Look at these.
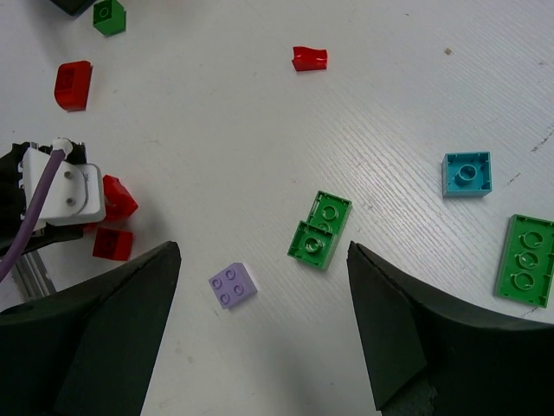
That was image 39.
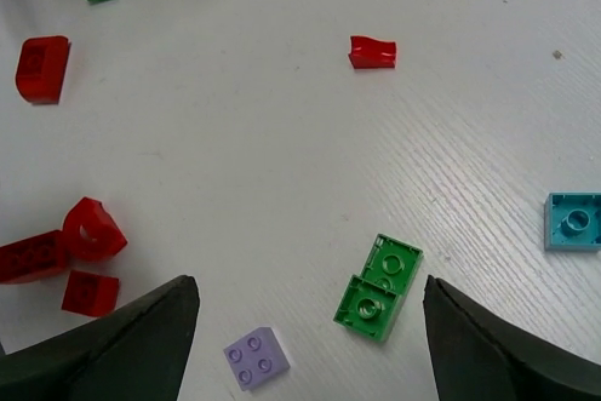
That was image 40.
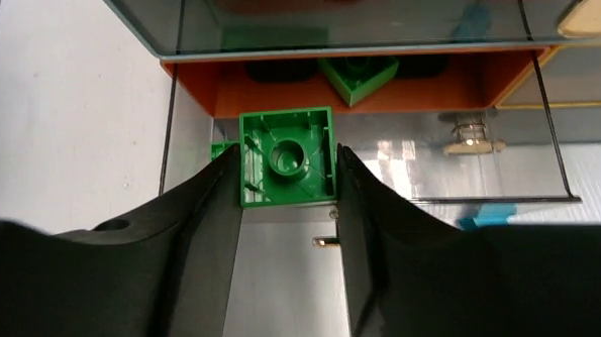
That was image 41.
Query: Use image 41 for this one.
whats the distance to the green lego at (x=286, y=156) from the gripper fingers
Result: 1.1 cm.
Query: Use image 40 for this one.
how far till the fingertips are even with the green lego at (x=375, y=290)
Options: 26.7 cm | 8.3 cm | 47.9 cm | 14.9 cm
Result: 8.3 cm
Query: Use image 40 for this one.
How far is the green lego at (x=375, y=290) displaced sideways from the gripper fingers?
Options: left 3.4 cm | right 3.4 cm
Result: right 3.4 cm
